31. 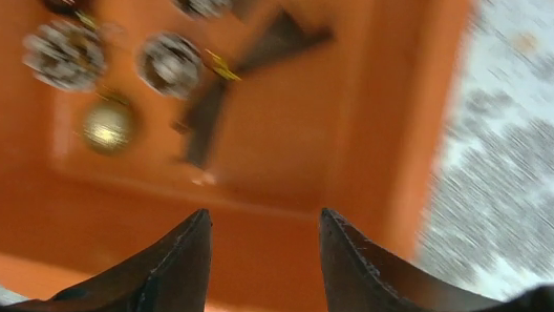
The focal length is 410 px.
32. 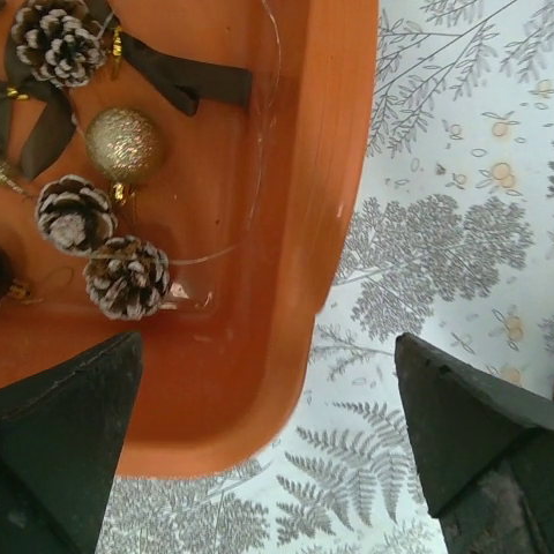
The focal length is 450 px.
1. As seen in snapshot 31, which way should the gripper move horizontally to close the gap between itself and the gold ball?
left
